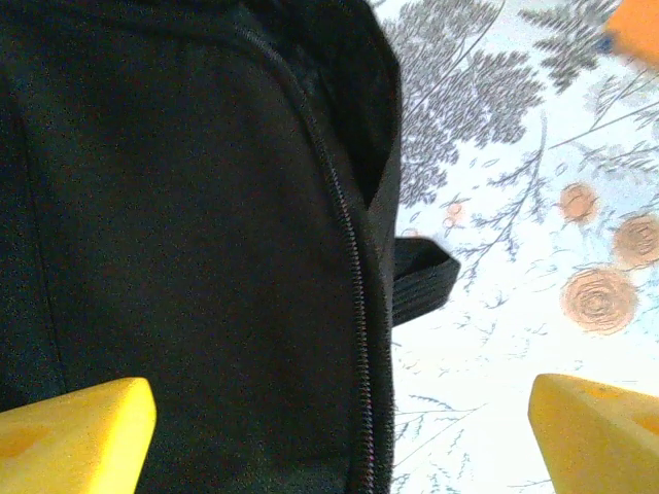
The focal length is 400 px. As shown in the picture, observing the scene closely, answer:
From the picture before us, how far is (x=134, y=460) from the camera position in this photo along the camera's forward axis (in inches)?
3.42

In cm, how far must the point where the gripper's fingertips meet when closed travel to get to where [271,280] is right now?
9.2

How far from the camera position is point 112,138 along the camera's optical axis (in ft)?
0.64

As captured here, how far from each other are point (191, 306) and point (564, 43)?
250 mm

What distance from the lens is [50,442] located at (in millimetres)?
65

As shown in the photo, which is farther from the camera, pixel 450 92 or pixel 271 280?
pixel 450 92

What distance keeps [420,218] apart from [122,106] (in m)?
0.17

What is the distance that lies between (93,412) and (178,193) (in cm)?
13.1

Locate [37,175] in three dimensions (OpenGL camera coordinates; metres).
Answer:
(-0.142, 0.035, -0.191)

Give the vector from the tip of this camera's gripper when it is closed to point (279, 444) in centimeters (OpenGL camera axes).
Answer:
(-2.5, -5.0, -7.7)

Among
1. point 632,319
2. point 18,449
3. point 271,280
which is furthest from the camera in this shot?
point 632,319

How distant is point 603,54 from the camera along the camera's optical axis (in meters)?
0.23

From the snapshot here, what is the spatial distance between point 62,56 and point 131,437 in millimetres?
202

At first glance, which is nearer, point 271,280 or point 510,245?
point 271,280

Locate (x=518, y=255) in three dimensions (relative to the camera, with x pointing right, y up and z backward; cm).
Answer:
(10.5, -0.5, -22.6)

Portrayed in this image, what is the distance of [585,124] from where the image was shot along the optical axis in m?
0.23

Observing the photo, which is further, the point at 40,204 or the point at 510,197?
the point at 510,197

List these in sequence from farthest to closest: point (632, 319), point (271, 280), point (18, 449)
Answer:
point (632, 319) → point (271, 280) → point (18, 449)

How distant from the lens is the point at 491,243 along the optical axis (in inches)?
8.98

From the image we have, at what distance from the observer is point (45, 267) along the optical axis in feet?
0.61

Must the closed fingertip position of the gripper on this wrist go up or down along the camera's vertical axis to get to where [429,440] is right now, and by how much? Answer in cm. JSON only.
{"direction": "down", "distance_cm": 7.5}

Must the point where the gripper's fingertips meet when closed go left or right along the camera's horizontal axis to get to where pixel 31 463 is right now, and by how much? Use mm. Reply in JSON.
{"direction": "left", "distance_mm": 47}

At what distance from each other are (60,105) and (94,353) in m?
0.12

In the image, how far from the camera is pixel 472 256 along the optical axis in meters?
0.23

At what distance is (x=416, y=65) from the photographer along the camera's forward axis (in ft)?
0.79

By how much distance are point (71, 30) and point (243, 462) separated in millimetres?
226

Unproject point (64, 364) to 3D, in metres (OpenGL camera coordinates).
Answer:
(-0.124, -0.054, -0.182)
